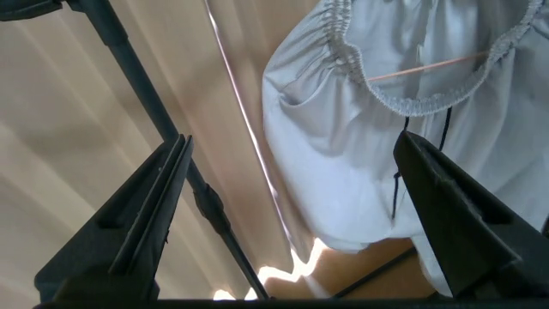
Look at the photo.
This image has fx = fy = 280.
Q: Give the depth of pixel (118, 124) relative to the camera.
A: 50.9 cm
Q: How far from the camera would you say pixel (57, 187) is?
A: 53.4 cm
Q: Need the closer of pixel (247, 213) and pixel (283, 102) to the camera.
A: pixel (283, 102)
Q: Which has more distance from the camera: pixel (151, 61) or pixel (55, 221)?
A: pixel (55, 221)
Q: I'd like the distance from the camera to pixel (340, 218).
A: 48.9 cm
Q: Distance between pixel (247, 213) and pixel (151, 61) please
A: 47.4 cm
